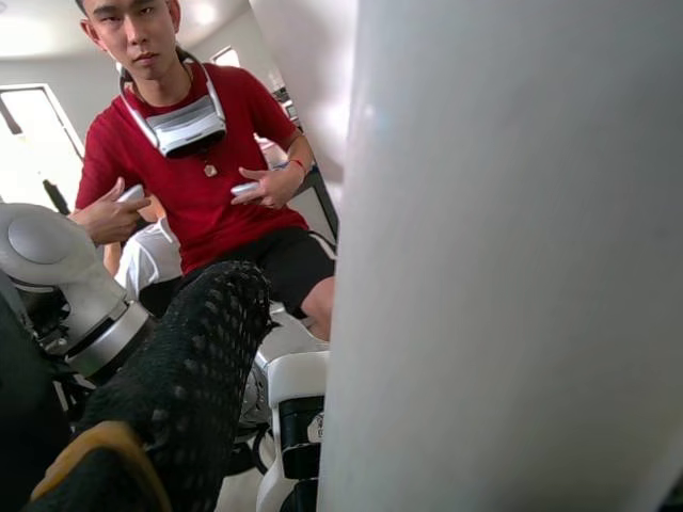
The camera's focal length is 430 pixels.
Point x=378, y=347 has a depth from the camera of 6.2 centimeters.
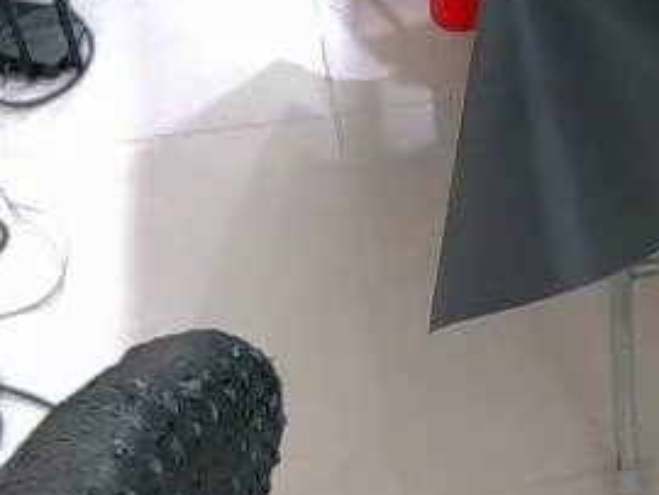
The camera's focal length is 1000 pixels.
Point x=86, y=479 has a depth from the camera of 7.2 centimeters.
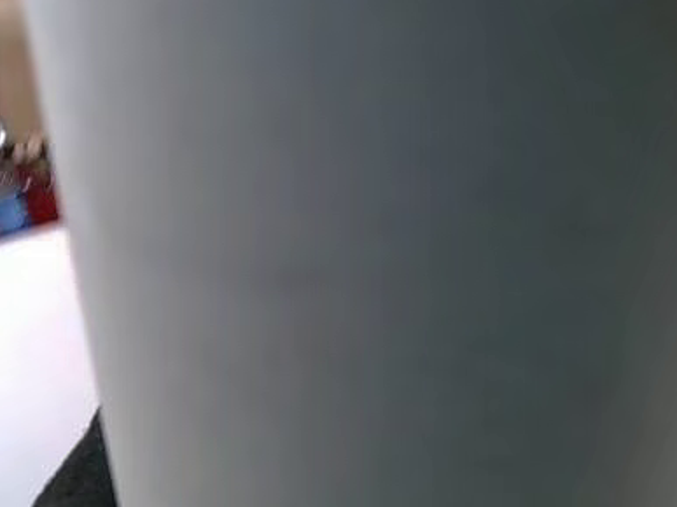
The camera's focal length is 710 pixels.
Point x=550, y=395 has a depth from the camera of 5.2 centimeters.
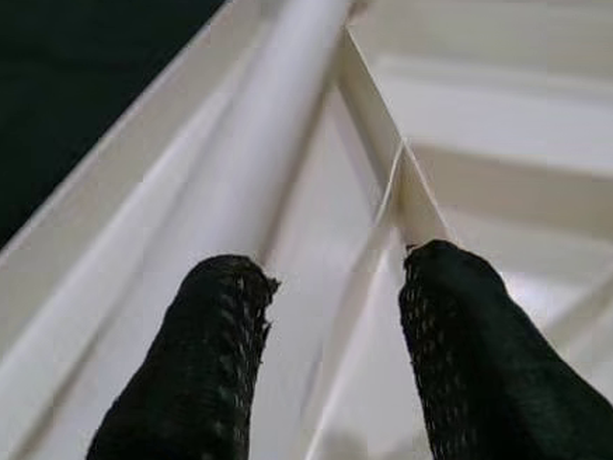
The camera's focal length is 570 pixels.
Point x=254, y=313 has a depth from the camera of 8.7 centimeters.
